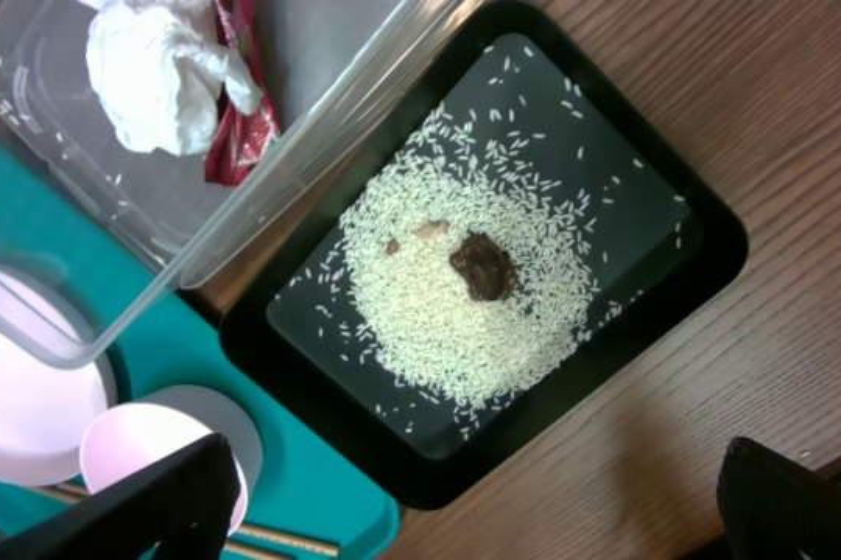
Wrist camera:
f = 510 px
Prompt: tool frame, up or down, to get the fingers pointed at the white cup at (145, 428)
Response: down

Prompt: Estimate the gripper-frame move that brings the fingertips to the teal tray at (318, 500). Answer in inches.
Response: left: 4.9 inches, down: 10.0 inches, forward: 8.5 inches

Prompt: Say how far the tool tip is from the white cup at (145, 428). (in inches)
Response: about 13.8 inches

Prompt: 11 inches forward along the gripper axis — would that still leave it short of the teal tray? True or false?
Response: false

